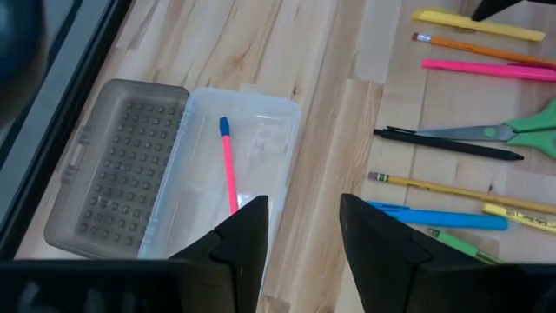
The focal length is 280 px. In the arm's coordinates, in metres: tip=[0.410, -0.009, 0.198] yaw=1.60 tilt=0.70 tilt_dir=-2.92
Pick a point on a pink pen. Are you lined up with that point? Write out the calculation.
Pink pen: pixel (228, 165)
Where the gripper would land, going straight down: (320, 240)
Error right in the image ≈ -0.102 m
Error up in the image ≈ 0.083 m
Image right, in the arm's axes = (cos(yaw), sin(yaw)) = (cos(1.60), sin(1.60)) = (-0.029, 1.000)
Image up, in the arm's axes = (-sin(yaw), cos(yaw)) = (-1.000, -0.029)
Move = error right · image right + error up · image up = -0.102 · (-0.029, 1.000) + 0.083 · (-1.000, -0.029) = (-0.080, -0.104) m
Target = tip + move = (0.410, -0.009) + (-0.080, -0.104) = (0.330, -0.113) m
Distance to move = √((-0.080)² + (-0.104)²) = 0.131 m
Lined up (within 0.02 m)? 0.131 ≥ 0.02, so no
